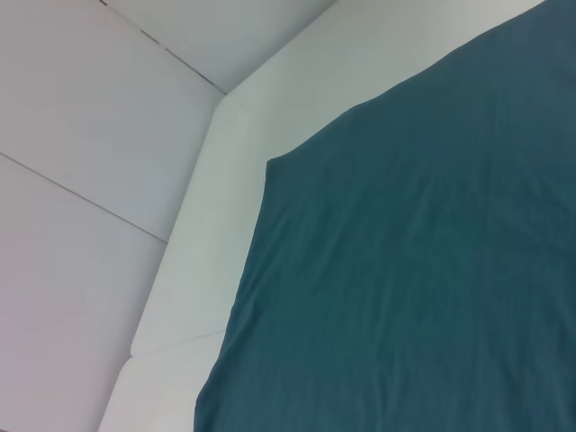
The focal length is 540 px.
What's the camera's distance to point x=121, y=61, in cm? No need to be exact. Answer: 107 cm
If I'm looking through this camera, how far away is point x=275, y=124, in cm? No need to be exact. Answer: 90 cm
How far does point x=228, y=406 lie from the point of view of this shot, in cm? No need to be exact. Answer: 60 cm
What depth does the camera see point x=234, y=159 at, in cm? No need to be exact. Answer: 97 cm
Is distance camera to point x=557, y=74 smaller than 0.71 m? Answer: Yes
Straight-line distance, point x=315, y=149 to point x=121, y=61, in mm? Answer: 537 mm
